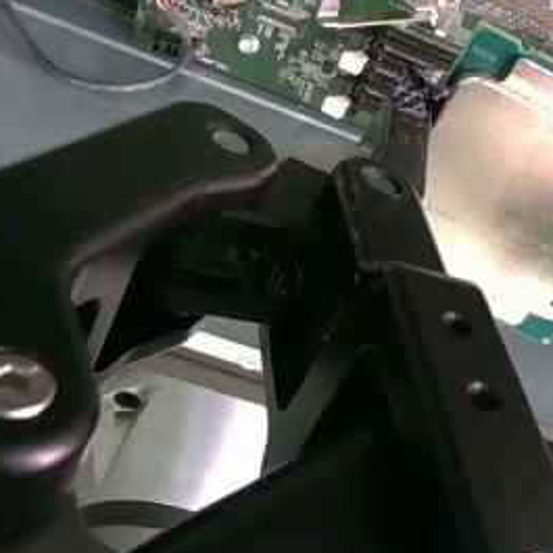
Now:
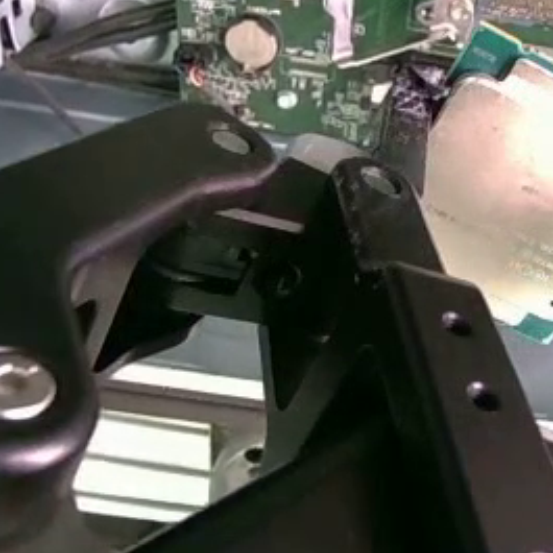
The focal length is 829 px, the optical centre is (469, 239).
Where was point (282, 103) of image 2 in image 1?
[243, 46]
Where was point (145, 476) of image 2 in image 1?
out of view
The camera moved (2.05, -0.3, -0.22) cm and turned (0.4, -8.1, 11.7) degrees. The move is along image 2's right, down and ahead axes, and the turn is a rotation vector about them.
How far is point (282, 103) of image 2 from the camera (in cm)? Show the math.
Match in image 1: (243, 46)
Lens distortion: small
Corrected for the turn = (243, 46) rotated by (-0.4, 8.1, -11.7) degrees = (332, 94)
Parallax in x = 332 − 282 = 50 px
Pixels from centre = 332 − 469 = -137 px
Depth = (focal length × move right − pixels from centre × move ahead) / parallax = (829 × 2.05 − (-137) × (-0.22)) / 50 = (1699.45 − 30.14) / 50 = 1669.31 / 50 = 33.4 cm
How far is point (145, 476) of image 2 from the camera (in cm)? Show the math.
Match in image 1: out of view, so can't triangulate
Depth ≈ 49.3 cm
